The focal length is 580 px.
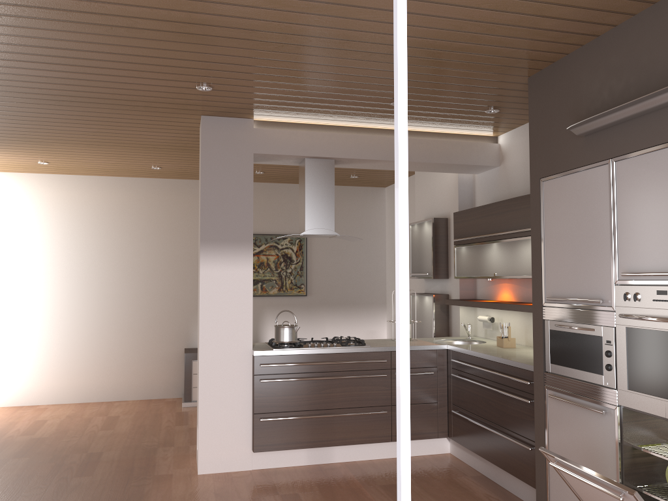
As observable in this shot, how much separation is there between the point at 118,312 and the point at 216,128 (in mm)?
3466

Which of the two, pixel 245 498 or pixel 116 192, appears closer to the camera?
pixel 245 498

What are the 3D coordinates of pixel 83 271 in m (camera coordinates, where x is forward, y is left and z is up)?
(6.89, 2.99, -0.25)

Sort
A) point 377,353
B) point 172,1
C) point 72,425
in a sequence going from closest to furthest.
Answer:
1. point 172,1
2. point 377,353
3. point 72,425

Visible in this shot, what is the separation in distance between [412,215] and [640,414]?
4.33 metres

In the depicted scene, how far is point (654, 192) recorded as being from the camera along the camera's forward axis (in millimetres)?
2646

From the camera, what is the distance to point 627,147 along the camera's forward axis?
9.18ft

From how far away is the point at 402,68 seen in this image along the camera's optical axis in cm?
116

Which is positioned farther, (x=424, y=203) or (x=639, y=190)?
(x=424, y=203)

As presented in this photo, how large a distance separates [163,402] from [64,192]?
2.76 metres

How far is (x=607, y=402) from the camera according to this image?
2919 mm

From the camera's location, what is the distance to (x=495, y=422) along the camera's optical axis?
402 cm

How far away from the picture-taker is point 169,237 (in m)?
7.16

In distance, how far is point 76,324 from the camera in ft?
22.4

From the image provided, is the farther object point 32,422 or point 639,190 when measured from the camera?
point 32,422

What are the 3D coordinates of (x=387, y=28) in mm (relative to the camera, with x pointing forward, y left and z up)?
(2899, -270, 1113)

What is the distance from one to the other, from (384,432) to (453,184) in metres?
2.43

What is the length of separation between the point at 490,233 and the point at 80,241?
4.84m

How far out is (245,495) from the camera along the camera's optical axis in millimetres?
3875

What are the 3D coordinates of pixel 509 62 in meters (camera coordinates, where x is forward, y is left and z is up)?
(3.37, -1.02, 1.09)

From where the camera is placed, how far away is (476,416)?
4.28 meters

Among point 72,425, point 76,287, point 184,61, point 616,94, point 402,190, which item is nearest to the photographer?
point 402,190

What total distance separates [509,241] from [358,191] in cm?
368
